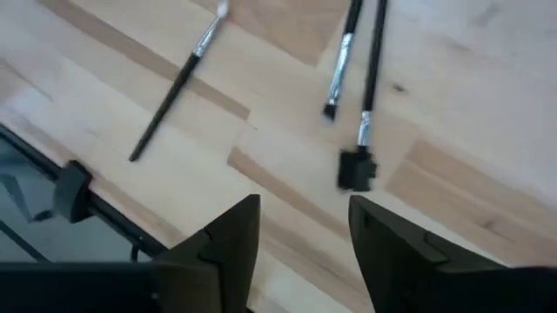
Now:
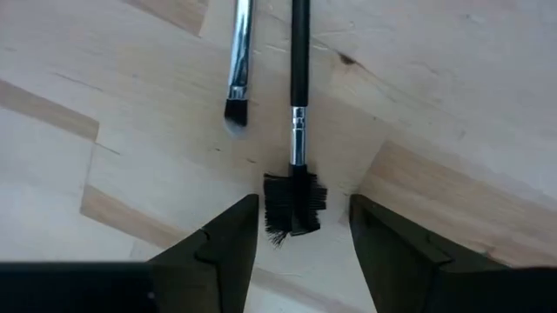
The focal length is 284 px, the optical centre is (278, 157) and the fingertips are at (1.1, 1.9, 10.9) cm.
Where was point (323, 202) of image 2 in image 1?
[373, 173]
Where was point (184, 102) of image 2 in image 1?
[302, 104]
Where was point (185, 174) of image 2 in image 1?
[294, 145]
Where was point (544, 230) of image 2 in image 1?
[527, 214]
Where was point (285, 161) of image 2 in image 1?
[354, 143]
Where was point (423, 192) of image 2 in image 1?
[442, 175]
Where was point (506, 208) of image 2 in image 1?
[499, 195]
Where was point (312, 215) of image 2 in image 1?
[367, 179]
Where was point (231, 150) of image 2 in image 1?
[322, 134]
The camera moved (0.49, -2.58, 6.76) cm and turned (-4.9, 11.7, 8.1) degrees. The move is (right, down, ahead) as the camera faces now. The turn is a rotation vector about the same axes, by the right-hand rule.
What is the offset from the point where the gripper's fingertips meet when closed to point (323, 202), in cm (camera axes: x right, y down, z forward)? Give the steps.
In image 1: (373, 173)
Lens distortion: small
With the camera's turn undone = (373, 173) rotated by (4.9, -11.7, -8.1) degrees = (312, 140)
Disparity in y = 140 − 202 = -62 px
Pixels from centre = 140 − 157 = -17 px
Depth = (focal length × move down − pixels from centre × move ahead) ÷ disparity = (284 × (-2.58) − (-17) × 6.76) ÷ (-62) = (-732.72 − (-114.92)) ÷ (-62) = -617.8 ÷ (-62) = 10.0 cm
Right of the camera = (x − centre x) × depth ÷ focal length = (323 − 278) × 10.0 ÷ 284 = 1.6 cm
Down from the camera = (y − centre y) × depth ÷ focal length = (202 − 157) × 10.0 ÷ 284 = 1.6 cm
From the fingertips = (right, down, depth) − fingertips = (1.6, 1.6, 10.0) − (1.1, 1.9, 10.9) = (0.5, -0.3, -0.9) cm
Would closing now pinch that exact spot? yes
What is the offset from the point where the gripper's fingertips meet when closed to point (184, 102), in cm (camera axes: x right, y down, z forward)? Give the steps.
In image 1: (302, 104)
Lens distortion: small
With the camera's turn undone = (302, 104) rotated by (4.9, -11.7, -8.1) degrees = (234, 79)
Disparity in x = 234 − 184 = 50 px
Pixels from centre = 234 − 278 = -44 px
Depth = (focal length × move right − pixels from centre × move ahead) ÷ disparity = (284 × 0.49 − (-44) × 6.76) ÷ 50 = (139.16 − (-297.44)) ÷ 50 = 436.6 ÷ 50 = 8.7 cm
Right of the camera = (x − centre x) × depth ÷ focal length = (184 − 278) × 8.7 ÷ 284 = -2.9 cm
Down from the camera = (y − centre y) × depth ÷ focal length = (102 − 157) × 8.7 ÷ 284 = -1.7 cm
From the fingertips = (right, down, depth) − fingertips = (-2.9, -1.7, 8.7) − (1.1, 1.9, 10.9) = (-4.0, -3.6, -2.2) cm
Would closing now pinch that exact spot? no
